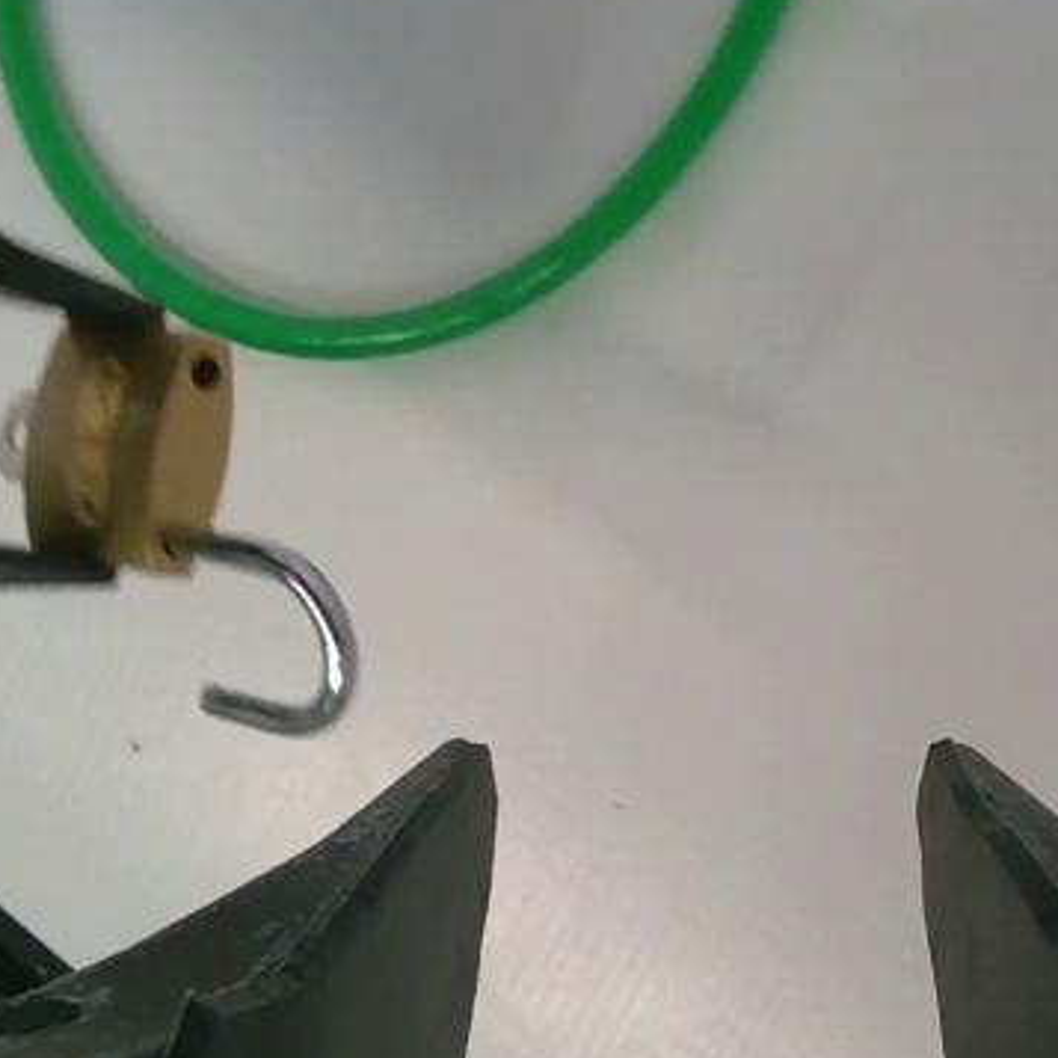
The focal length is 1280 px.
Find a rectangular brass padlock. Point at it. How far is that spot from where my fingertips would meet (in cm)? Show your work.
Where the fingertips would meet: pixel (707, 768), depth ≈ 14.9 cm
Rectangular brass padlock: pixel (131, 407), depth ≈ 24.2 cm
Forward = object depth - fingertip depth = 24.2 - 14.9 = 9.3 cm
Right of the fingertips ≈ -11.1 cm
Down from the fingertips ≈ -5.8 cm
Distance = sqrt(forward^2 + right^2 + down^2) = sqrt(9.3^2 + (-11.1)^2 + (-5.8)^2) = 15.6 cm
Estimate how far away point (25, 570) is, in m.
0.236
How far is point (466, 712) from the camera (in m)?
0.349
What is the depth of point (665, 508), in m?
0.334
